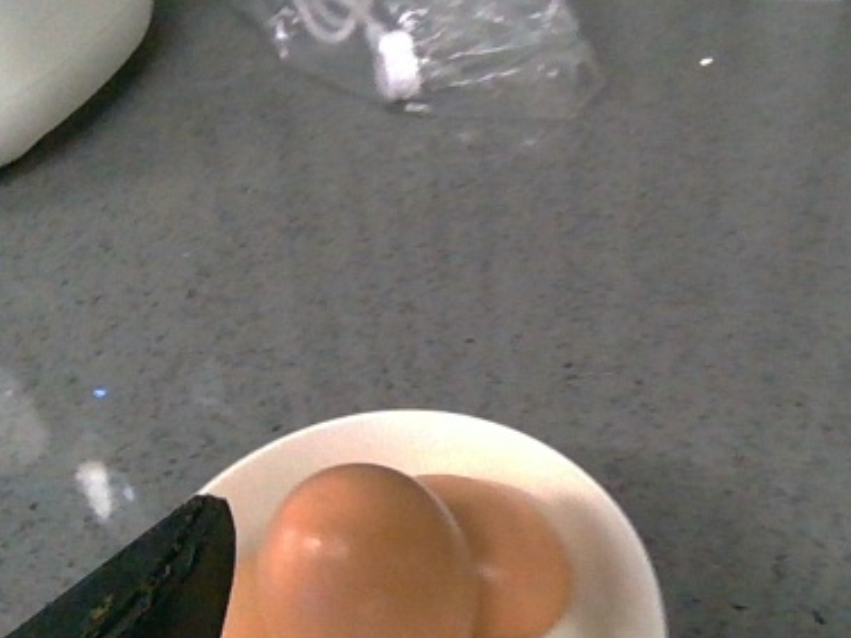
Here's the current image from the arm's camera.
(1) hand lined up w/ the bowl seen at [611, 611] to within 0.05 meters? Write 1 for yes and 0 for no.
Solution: 0
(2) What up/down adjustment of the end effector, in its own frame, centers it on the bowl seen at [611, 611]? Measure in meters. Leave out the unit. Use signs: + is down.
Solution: +0.092
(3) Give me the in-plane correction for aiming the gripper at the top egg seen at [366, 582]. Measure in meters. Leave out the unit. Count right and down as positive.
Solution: -0.035, +0.055
